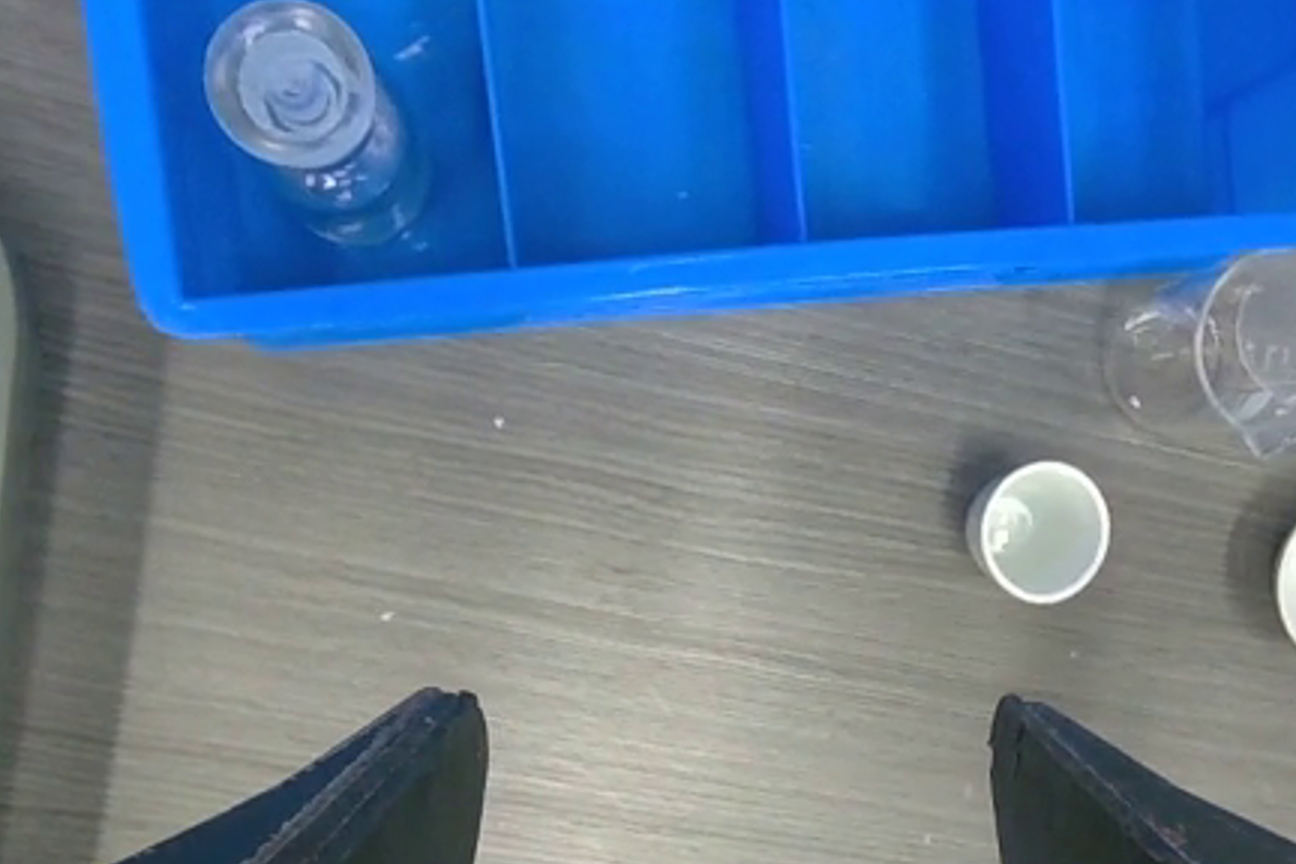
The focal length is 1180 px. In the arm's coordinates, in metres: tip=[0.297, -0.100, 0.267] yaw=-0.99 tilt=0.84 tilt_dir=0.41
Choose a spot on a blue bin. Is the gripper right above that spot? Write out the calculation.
Blue bin: at (703, 274)
Going straight down, the gripper lands at: (605, 593)
Gap right in the picture ≈ 0.020 m
Gap up in the picture ≈ 0.089 m
Picture right, in the arm's axes = (cos(yaw), sin(yaw)) = (cos(-0.99), sin(-0.99)) = (0.549, -0.836)
Picture up, in the arm's axes = (-sin(yaw), cos(yaw)) = (0.836, 0.549)
Move = gap right * picture right + gap up * picture up = 0.020 * (0.549, -0.836) + 0.089 * (0.836, 0.549) = (0.085, 0.032) m
Target = tip + move = (0.297, -0.100) + (0.085, 0.032) = (0.382, -0.068) m
Length of the move = sqrt(0.085^2 + 0.032^2) = 0.091 m
Lined up (within 0.02 m)? 0.091 >= 0.02, so no
